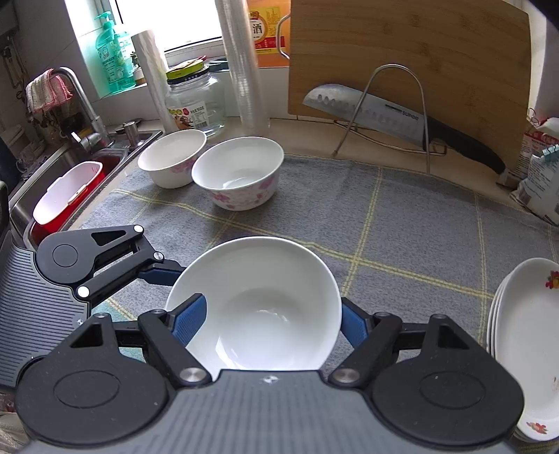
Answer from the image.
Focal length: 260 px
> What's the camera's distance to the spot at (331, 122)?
42.9 cm
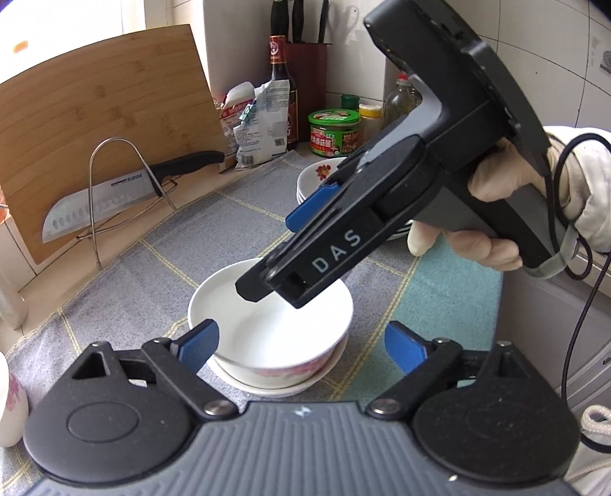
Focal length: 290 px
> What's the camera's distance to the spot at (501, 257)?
12.6 cm
